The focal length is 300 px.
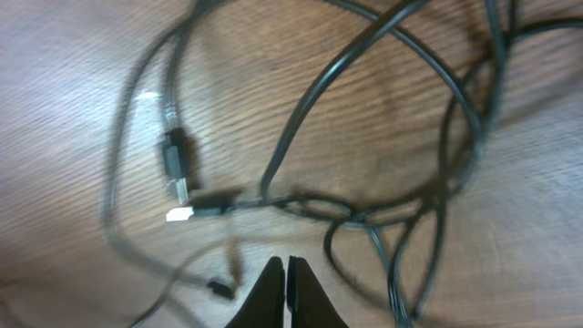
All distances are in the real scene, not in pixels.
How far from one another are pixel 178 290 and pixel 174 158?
0.308ft

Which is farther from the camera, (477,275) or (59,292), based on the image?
(59,292)

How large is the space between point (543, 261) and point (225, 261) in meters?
0.16

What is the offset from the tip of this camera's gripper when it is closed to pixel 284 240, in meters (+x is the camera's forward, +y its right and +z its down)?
(0.063, -0.002, 0.006)

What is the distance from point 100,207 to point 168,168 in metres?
0.06

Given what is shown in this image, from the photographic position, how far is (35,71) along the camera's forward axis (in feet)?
0.48

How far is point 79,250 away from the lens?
188 mm

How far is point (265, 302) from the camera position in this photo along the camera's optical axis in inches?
2.58

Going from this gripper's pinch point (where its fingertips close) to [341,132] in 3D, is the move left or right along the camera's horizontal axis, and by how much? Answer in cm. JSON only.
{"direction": "right", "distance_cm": 2.4}

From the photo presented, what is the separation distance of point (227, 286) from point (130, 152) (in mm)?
95

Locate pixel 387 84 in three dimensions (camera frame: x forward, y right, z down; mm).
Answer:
(121, 41, -32)

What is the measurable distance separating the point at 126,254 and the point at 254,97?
0.13 m

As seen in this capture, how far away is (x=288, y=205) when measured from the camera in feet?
0.49

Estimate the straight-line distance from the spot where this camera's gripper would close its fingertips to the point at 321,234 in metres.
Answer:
0.06

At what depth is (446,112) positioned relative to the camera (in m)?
0.12

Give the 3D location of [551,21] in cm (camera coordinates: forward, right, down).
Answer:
(10.4, 9.3, -5.0)

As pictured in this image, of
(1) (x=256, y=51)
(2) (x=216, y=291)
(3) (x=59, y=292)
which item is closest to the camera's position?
(1) (x=256, y=51)

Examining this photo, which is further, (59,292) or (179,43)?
(59,292)

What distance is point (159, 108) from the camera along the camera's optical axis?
0.467 ft

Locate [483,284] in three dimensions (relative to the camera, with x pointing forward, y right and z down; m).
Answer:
(0.147, 0.098, 0.061)

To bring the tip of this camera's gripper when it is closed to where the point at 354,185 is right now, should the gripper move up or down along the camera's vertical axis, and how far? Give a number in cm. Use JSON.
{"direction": "up", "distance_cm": 2.5}

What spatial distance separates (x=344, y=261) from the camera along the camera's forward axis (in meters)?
0.16

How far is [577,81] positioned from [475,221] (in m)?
0.07

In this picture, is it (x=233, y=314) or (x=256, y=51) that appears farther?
(x=233, y=314)

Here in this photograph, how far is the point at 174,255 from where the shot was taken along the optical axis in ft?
0.58

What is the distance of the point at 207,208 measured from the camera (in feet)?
0.50

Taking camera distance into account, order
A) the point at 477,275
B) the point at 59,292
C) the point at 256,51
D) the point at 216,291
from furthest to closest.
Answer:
1. the point at 59,292
2. the point at 216,291
3. the point at 477,275
4. the point at 256,51
